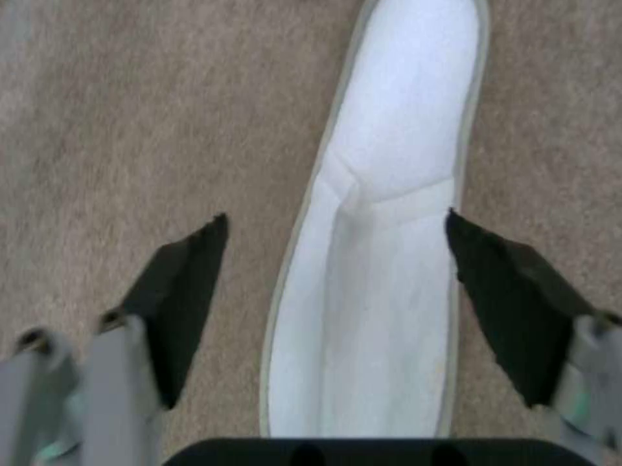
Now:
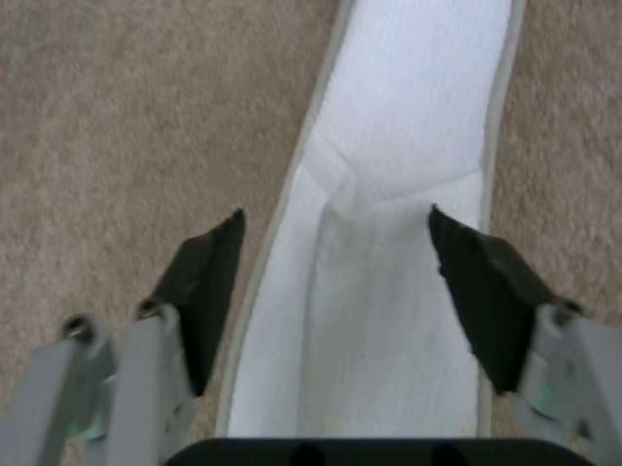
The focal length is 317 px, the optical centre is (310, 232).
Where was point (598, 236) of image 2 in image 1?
[540, 224]
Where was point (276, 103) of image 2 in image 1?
[299, 126]
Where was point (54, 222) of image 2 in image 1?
[127, 221]
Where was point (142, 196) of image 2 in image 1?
[196, 200]
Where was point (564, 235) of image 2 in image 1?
[515, 223]
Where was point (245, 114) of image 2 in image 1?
[274, 135]
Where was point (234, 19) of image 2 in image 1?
[264, 58]
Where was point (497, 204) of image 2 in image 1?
[467, 202]
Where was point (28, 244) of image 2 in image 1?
[108, 239]
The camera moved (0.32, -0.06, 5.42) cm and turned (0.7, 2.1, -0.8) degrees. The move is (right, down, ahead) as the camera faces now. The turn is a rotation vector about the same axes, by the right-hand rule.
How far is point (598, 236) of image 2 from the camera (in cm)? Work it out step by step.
In image 1: (540, 224)
Lens distortion: small
Corrected for the turn = (540, 224) rotated by (-0.7, -2.1, 0.8) degrees = (523, 231)
Disparity in x = 523 − 598 = -75 px
Pixels from centre = 523 − 310 = 213 px
Depth = (focal length × move right − pixels from centre × move ahead) / disparity = (317 × 0.32 − 213 × 5.42) / (-75) = (101.44 − 1154.46) / (-75) = -1053.02 / (-75) = 14.0 cm
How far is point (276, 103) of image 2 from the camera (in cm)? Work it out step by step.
In image 1: (299, 126)
Lens distortion: small, but non-square pixels can throw off triangulation
Depth ≈ 18.5 cm
